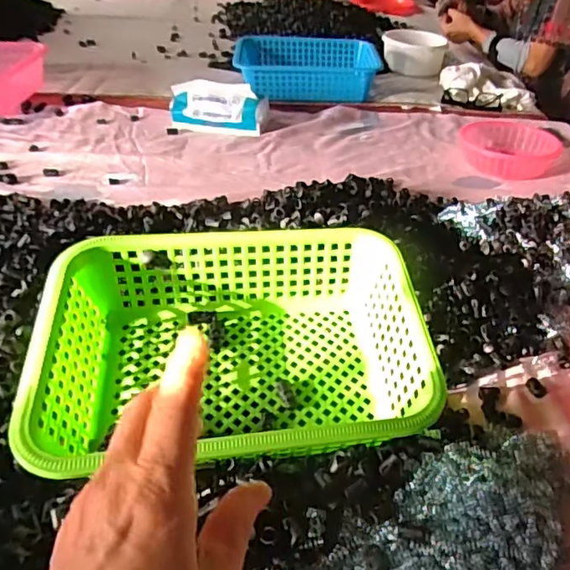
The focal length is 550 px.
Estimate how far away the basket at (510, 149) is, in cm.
97.4
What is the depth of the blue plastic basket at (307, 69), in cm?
119.5
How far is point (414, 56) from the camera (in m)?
1.36
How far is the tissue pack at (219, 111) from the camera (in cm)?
98.3
